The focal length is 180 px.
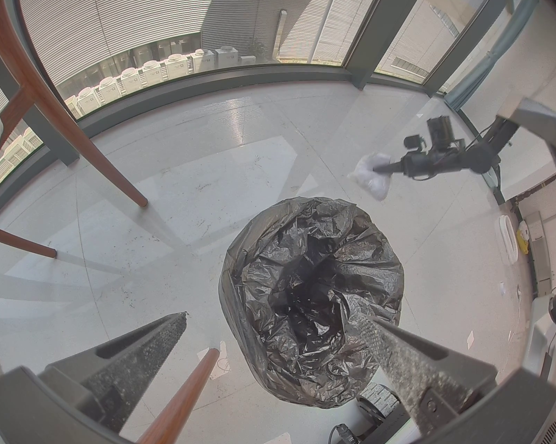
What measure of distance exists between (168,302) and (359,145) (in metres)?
0.863

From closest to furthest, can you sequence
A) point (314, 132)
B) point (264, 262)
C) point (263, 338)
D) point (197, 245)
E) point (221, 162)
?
point (263, 338)
point (264, 262)
point (197, 245)
point (221, 162)
point (314, 132)

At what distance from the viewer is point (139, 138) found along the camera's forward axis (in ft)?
1.577

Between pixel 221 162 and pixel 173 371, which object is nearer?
pixel 173 371

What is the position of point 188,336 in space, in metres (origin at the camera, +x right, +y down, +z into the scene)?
(-0.205, 0.265, 0.340)

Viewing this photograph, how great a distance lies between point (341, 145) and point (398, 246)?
0.432 m

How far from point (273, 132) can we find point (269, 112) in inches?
4.59

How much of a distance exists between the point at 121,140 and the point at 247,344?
71.8 cm

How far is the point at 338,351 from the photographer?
6.70 inches

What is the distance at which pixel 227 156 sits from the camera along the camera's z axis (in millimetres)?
529

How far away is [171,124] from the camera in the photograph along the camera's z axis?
526 mm

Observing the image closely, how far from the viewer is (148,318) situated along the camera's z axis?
32.9 cm

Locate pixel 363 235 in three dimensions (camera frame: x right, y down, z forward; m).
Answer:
(0.127, 0.019, 0.257)

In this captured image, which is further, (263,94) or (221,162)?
(263,94)

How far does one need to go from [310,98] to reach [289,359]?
0.943m

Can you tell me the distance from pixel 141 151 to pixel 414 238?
101.0 cm

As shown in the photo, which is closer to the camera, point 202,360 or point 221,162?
point 202,360

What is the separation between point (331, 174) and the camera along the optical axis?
0.598 metres

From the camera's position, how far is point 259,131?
0.595 metres

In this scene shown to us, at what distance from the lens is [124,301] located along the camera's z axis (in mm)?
324

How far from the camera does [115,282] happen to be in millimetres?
333

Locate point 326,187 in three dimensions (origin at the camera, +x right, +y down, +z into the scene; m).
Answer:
(0.157, -0.112, 0.572)

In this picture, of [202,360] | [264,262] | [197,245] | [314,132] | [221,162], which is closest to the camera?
[264,262]
